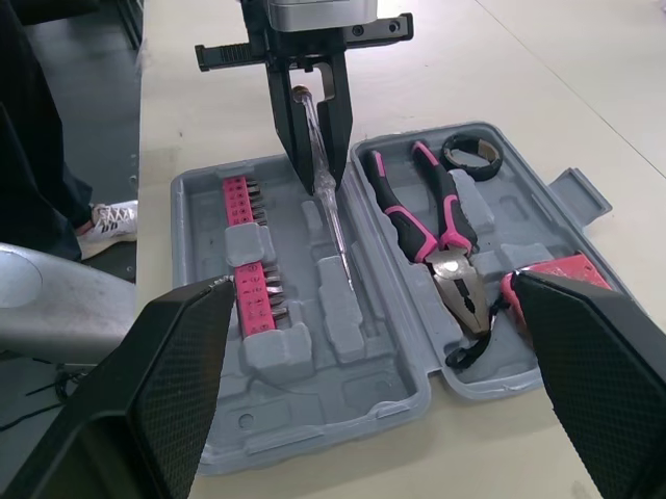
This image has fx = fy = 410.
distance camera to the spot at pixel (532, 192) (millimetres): 276
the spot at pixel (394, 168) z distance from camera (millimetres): 299
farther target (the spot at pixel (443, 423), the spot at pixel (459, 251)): spot at pixel (459, 251)
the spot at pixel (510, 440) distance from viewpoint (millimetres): 194
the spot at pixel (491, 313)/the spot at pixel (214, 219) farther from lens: spot at pixel (214, 219)
